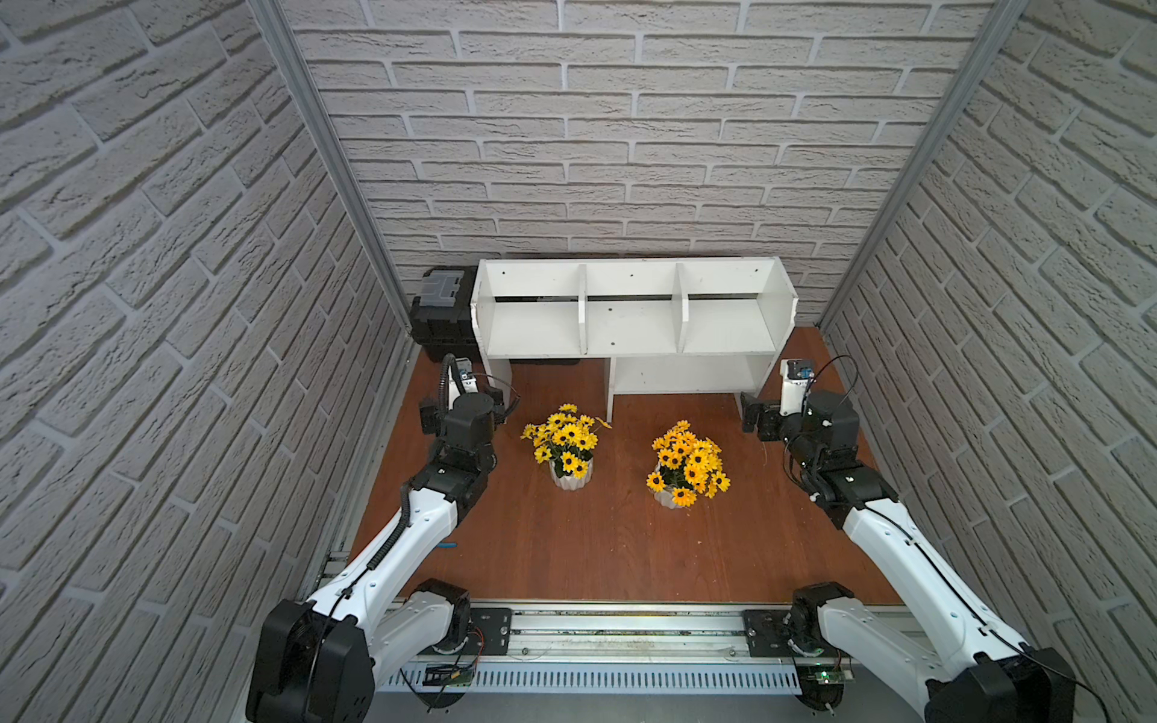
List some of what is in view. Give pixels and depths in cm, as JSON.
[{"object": "white wooden shelf unit", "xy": [664, 323], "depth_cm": 89.4}, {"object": "black grey toolbox", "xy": [441, 317], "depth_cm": 102.6}]
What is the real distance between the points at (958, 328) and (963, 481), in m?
0.28
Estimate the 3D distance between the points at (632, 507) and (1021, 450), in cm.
65.1
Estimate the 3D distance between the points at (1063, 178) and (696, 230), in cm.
60.7
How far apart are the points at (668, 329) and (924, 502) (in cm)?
63.7
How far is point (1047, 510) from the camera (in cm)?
65.2
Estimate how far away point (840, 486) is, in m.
0.56
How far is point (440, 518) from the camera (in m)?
0.54
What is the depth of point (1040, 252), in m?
0.66
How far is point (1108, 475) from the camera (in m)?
0.57
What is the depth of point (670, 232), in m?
1.06
